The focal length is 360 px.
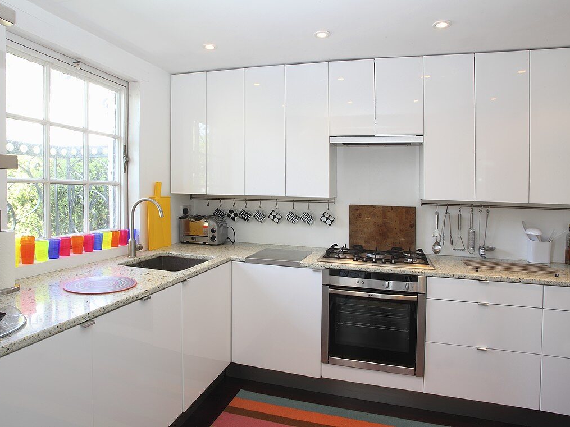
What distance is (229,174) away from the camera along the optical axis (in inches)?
113

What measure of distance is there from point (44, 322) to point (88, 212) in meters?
1.26

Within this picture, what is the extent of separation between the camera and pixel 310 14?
194 centimetres

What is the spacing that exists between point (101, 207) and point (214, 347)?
1.24 meters

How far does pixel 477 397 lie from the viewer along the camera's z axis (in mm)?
2153

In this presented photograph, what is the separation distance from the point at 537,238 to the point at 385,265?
1165 mm

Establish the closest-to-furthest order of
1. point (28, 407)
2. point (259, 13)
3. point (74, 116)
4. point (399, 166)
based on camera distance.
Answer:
point (28, 407) < point (259, 13) < point (74, 116) < point (399, 166)

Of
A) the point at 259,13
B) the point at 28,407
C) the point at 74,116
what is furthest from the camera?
the point at 74,116

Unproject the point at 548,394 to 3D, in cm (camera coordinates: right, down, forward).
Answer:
(151, 104, 204)

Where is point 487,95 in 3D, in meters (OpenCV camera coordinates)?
(1.34, -0.78, 2.36)

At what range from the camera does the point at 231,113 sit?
2.85 metres

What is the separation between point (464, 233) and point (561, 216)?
660 mm

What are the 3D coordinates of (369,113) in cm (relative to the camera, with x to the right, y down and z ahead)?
(60, -71, 255)

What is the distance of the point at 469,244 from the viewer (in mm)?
2682

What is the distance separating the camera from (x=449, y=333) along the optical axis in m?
2.18

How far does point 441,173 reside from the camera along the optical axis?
245 centimetres

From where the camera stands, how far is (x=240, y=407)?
2.32 meters

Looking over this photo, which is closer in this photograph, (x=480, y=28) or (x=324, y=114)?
(x=480, y=28)

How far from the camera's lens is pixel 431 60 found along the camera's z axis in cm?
244

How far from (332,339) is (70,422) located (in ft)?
5.02

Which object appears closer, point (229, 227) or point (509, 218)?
point (509, 218)

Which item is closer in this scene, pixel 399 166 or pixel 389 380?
pixel 389 380

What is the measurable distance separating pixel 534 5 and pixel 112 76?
2581mm
